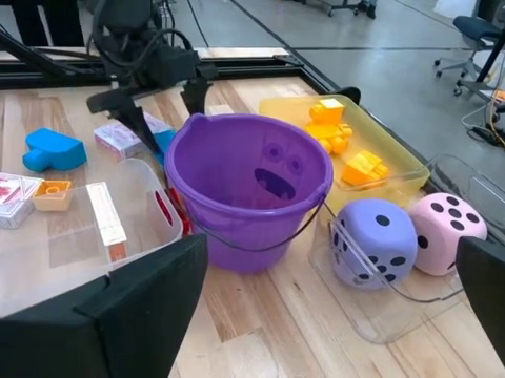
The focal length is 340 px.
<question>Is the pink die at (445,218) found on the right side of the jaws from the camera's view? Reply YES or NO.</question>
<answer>YES</answer>
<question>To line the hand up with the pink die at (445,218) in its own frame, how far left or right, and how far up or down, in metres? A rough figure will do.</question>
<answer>right by 0.16 m, down by 0.12 m</answer>
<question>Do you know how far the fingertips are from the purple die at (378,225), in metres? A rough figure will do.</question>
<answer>0.28 m</answer>
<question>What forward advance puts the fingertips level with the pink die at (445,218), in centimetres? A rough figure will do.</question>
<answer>28 cm</answer>
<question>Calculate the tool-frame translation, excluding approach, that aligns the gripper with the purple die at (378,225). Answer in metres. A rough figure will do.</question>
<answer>right by 0.07 m, down by 0.11 m</answer>
